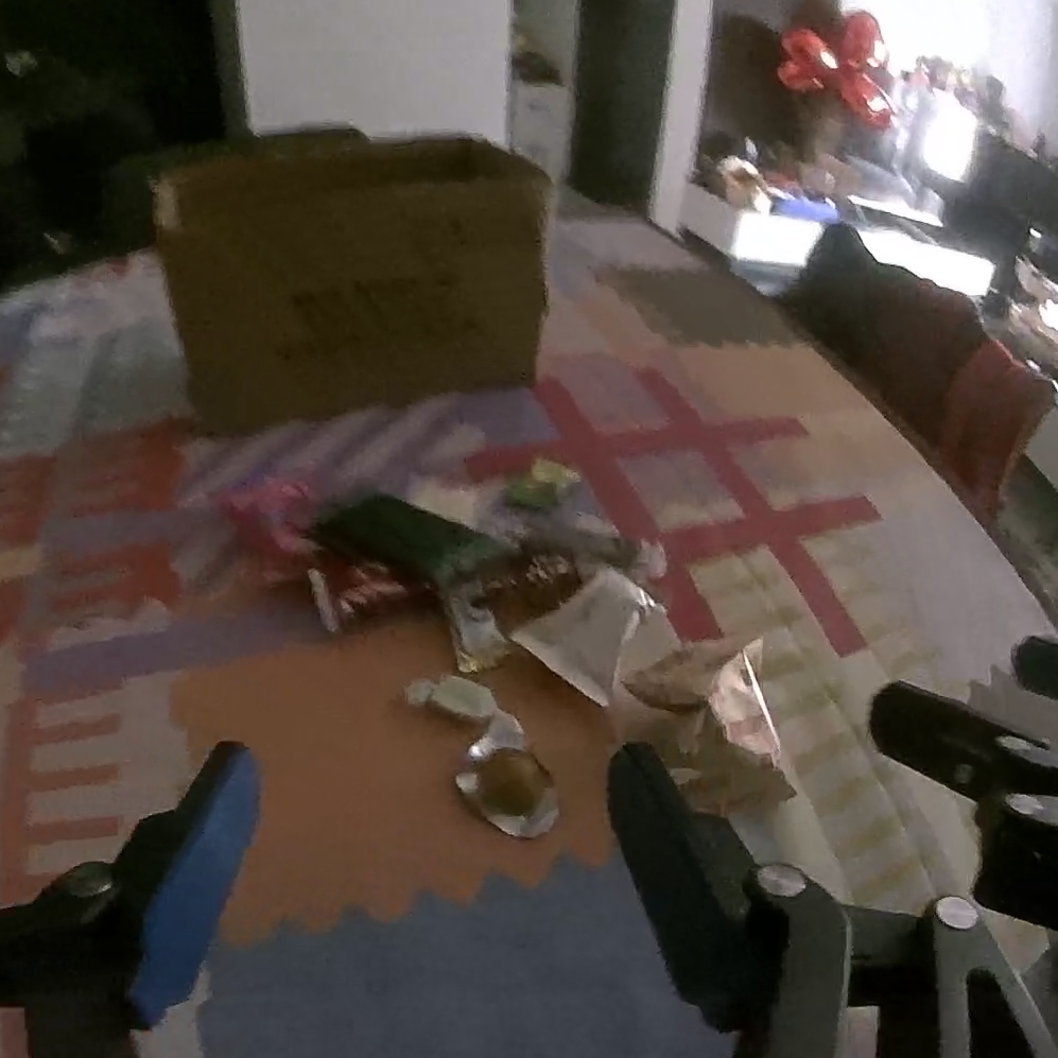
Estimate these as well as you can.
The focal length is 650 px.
**The green packet near 426,547 is bigger than the box near 331,278 in real life: true or false?
[a] false
[b] true**
a

**If the left arm grips the green packet near 426,547 across its width and the right arm grips the box near 331,278 the same way, which arm's gripper is open wider, right arm or left arm?
[a] right arm
[b] left arm**
a

